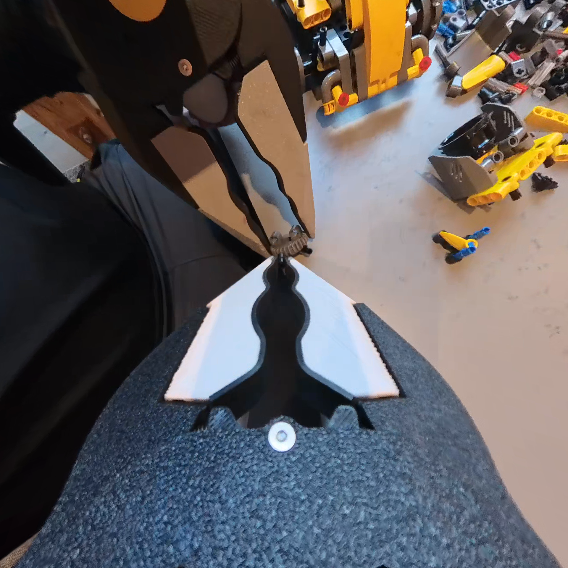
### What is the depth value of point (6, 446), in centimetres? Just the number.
16.9

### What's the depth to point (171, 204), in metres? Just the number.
0.309

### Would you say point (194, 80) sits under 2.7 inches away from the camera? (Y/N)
N

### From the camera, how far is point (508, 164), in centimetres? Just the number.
16.4

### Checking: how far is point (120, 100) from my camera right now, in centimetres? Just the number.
10.9

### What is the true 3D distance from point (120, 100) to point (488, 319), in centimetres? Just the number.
25.0

